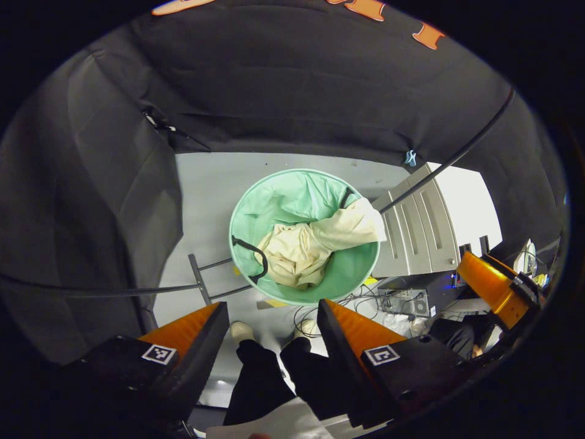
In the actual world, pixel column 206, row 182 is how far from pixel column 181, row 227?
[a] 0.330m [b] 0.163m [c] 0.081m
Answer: a
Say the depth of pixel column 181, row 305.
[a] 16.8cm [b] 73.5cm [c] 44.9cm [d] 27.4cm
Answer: b
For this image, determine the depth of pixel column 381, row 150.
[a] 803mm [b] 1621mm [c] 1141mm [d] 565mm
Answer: c
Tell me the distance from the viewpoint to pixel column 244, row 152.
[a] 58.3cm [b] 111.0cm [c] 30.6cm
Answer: b
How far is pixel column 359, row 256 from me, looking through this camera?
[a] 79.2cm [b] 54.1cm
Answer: b
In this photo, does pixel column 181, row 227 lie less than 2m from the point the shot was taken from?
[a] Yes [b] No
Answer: a
